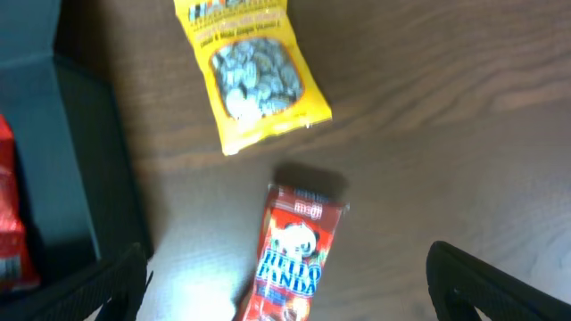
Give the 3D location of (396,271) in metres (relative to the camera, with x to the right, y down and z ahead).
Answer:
(0.119, 0.118, 0.301)

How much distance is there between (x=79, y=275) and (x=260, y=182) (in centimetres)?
22.4

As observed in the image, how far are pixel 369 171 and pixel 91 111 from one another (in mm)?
265

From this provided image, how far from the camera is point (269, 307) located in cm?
24.8

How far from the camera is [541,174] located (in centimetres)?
31.0

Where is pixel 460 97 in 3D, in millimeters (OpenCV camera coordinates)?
(190, -66, 307)

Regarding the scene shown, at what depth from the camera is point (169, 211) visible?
29.1 centimetres

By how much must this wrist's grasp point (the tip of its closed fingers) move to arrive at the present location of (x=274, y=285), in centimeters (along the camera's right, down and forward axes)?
(-0.7, 7.5, 15.5)

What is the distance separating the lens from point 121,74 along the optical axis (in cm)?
29.0

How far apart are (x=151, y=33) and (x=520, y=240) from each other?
0.445m

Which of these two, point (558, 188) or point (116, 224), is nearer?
point (116, 224)

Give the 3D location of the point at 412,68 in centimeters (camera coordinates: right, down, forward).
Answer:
(13.7, -9.6, 30.5)

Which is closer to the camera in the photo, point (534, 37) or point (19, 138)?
point (19, 138)

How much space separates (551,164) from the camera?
31.0 cm

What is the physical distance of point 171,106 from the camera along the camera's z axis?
29.2 centimetres

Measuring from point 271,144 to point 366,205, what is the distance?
0.116m

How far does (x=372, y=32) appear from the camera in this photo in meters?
0.303

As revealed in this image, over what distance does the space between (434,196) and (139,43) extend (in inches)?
13.54

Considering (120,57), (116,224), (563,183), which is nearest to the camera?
(116,224)

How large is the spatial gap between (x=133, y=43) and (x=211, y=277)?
250 millimetres

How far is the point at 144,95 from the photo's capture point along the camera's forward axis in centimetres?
29.1

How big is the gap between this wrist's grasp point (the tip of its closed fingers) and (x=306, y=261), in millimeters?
162

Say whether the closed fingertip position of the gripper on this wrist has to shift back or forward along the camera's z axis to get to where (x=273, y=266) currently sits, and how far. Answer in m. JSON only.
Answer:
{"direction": "forward", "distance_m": 0.156}

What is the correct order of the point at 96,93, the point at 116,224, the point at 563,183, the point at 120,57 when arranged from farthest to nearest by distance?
1. the point at 563,183
2. the point at 120,57
3. the point at 96,93
4. the point at 116,224

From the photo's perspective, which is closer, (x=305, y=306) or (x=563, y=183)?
(x=305, y=306)

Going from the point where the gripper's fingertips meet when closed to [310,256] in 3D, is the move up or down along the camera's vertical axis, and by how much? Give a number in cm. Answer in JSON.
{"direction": "down", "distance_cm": 4.8}

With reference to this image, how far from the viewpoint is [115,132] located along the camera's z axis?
278mm
